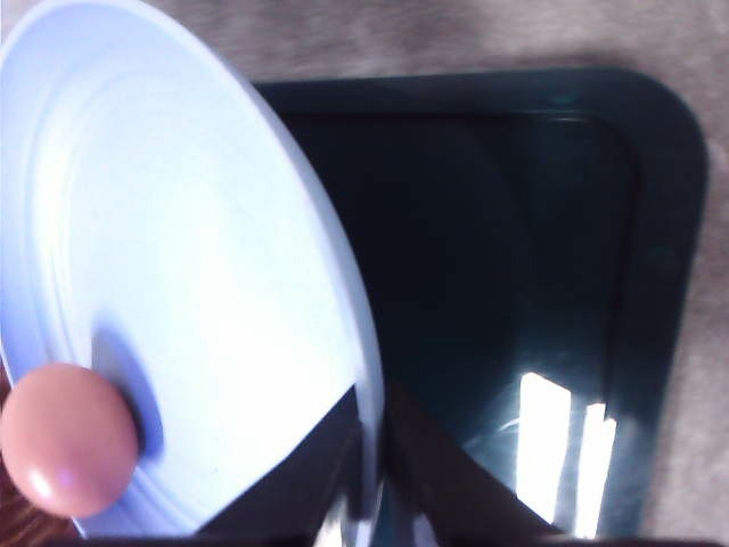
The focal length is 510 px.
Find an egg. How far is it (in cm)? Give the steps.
Pixel: (70, 443)
Edges: (69, 365), (69, 515)
Size in pixels = 515 - 365 = 150 px
Physical size ≈ 5.0 cm
Depth = focal length · physical size / size in pixels = 510 · 5.0 / 150 = 17.0 cm
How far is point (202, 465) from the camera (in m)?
0.177
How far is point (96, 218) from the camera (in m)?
0.183
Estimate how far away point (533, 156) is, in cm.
12.5
